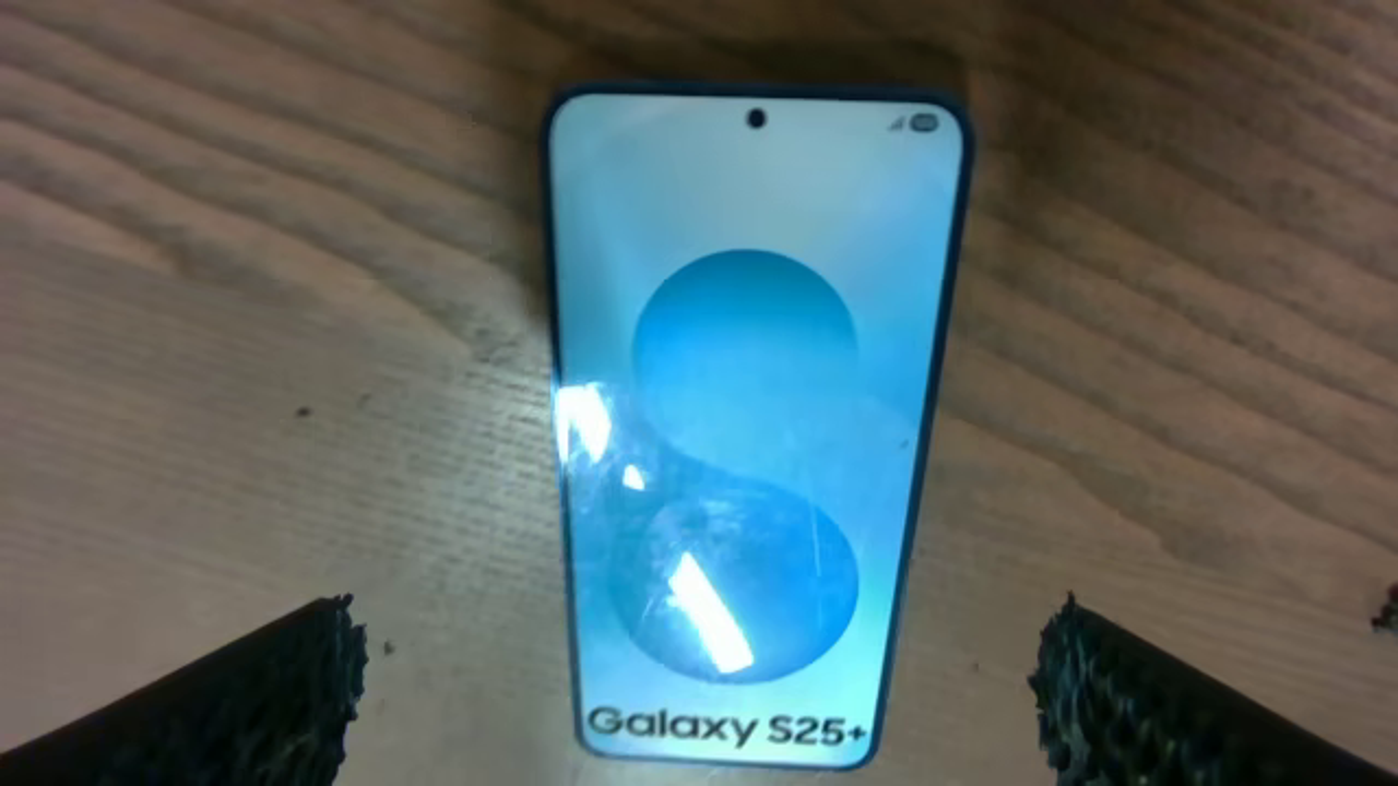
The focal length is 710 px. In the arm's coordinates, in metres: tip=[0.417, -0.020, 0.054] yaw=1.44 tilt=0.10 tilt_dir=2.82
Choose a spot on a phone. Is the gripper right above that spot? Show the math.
Phone: at (759, 206)
Going straight down, the gripper lands at: (695, 465)
Error right in the picture ≈ 0.011 m
Error up in the picture ≈ 0.052 m
Picture right, in the arm's axes = (cos(yaw), sin(yaw)) = (cos(1.44), sin(1.44)) = (0.130, 0.991)
Picture up, in the arm's axes = (-sin(yaw), cos(yaw)) = (-0.991, 0.130)
Move = error right × picture right + error up × picture up = 0.011 × (0.130, 0.991) + 0.052 × (-0.991, 0.130) = (-0.050, 0.018) m
Goal = tip + move = (0.417, -0.020) + (-0.050, 0.018) = (0.367, -0.002) m
Distance to move = √((-0.050)² + 0.018²) = 0.053 m
Lined up (within 0.02 m)? 0.053 ≥ 0.02, so no
